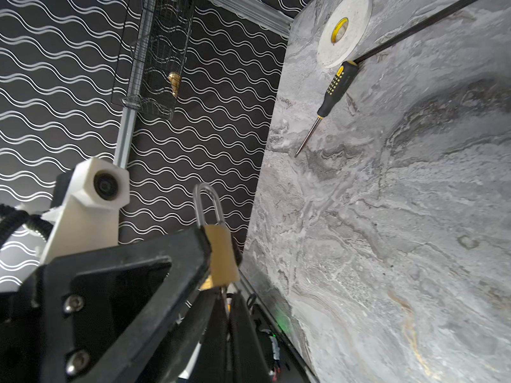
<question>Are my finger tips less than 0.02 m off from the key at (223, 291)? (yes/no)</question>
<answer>yes</answer>
